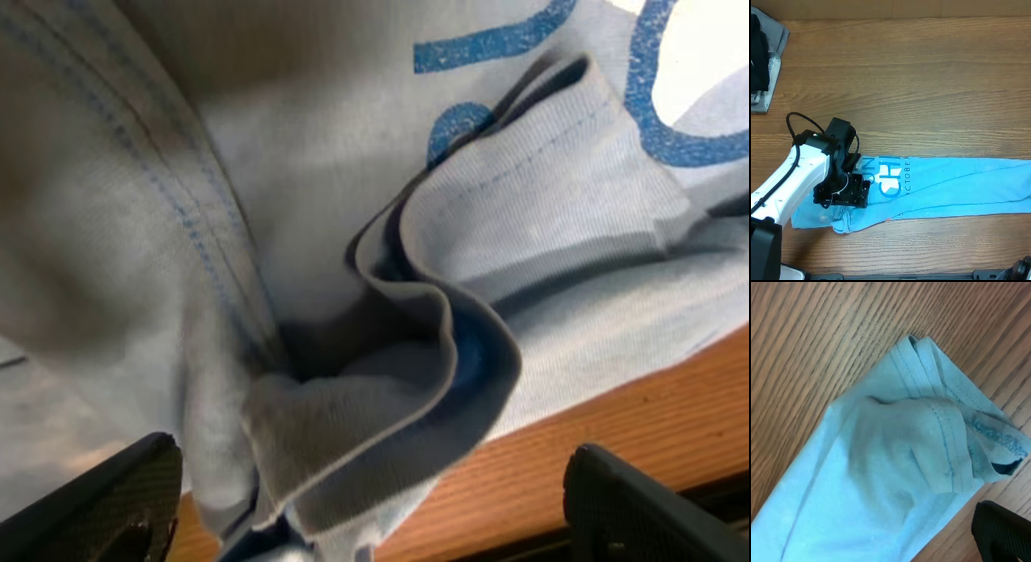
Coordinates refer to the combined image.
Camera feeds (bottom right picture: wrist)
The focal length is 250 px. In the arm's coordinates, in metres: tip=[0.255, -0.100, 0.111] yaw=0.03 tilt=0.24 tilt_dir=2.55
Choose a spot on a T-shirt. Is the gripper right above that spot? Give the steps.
T-shirt: pixel (921, 445)
Where the gripper would land: (879, 440)
Gap right in the image ≈ 0.027 m
Gap up in the image ≈ 0.001 m
Image right, in the arm's axes = (cos(yaw), sin(yaw)) = (cos(0.03), sin(0.03)) = (1.000, 0.030)
Image up, in the arm's axes = (-sin(yaw), cos(yaw)) = (-0.030, 1.000)
Move = gap right * image right + gap up * image up = 0.027 * (1.000, 0.030) + 0.001 * (-0.030, 1.000) = (0.027, 0.002) m
Goal = tip + move = (0.255, -0.100) + (0.027, 0.002) = (0.282, -0.098) m
Length of the move = sqrt(0.027^2 + 0.002^2) = 0.027 m
Lined up (within 0.02 m)? 0.027 >= 0.02, so no
